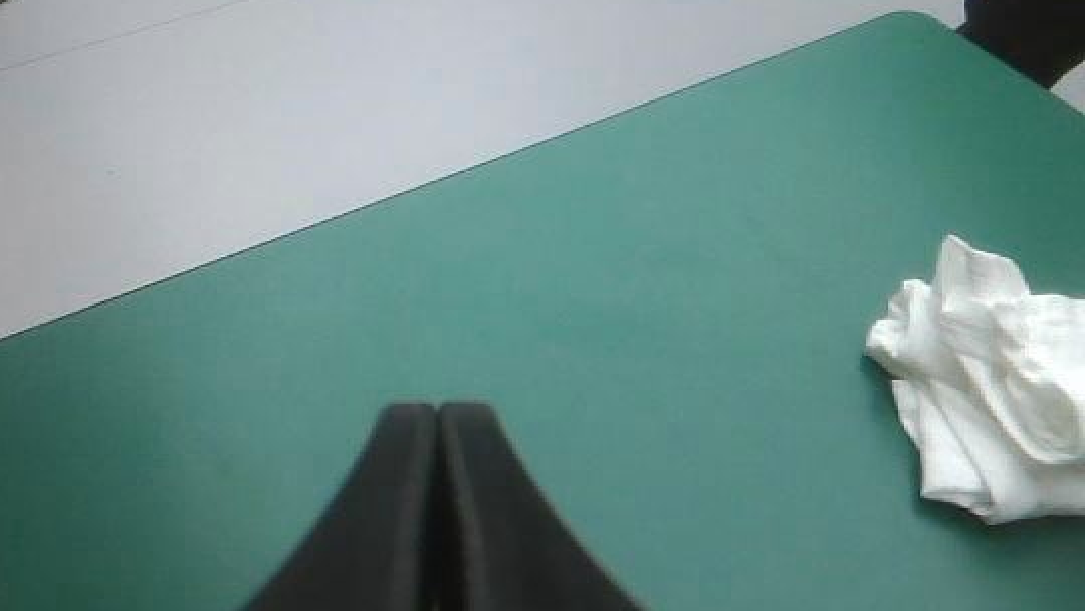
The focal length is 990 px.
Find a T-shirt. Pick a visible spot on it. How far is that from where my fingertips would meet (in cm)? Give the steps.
Where the fingertips would meet: pixel (446, 473), depth ≈ 12.0 cm
T-shirt: pixel (995, 402), depth ≈ 60.7 cm
Forward = object depth − fingertip depth = 60.7 − 12.0 = 48.7 cm
Right of the fingertips ≈ 33.8 cm
Down from the fingertips ≈ 8.4 cm
Total distance = √(forward² + right² + down²) = √(48.7² + 33.8² + 8.4²) = 59.9 cm
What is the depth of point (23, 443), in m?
0.664
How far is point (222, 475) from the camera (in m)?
0.640
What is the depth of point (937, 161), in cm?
81.5
